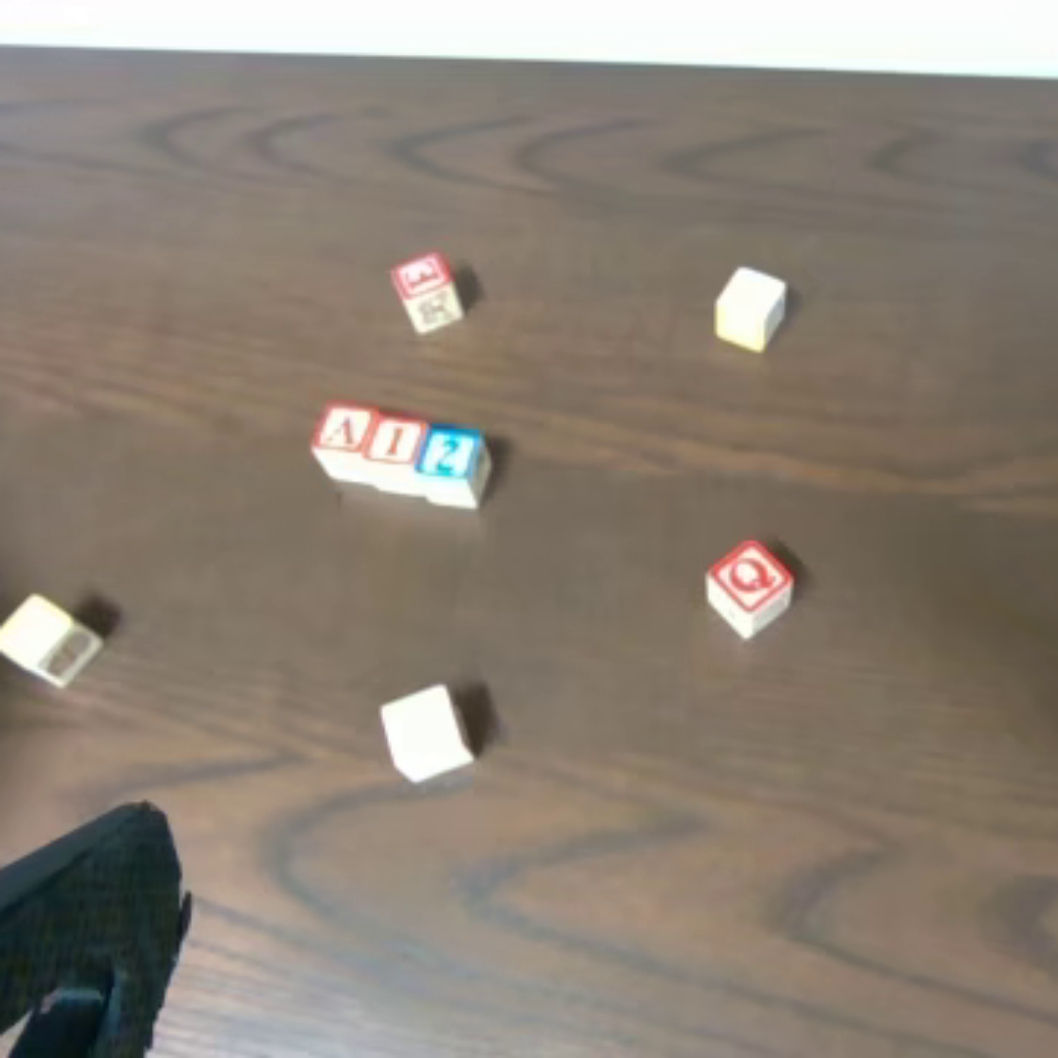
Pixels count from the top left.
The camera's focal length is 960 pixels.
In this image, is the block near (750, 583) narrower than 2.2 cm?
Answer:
No.
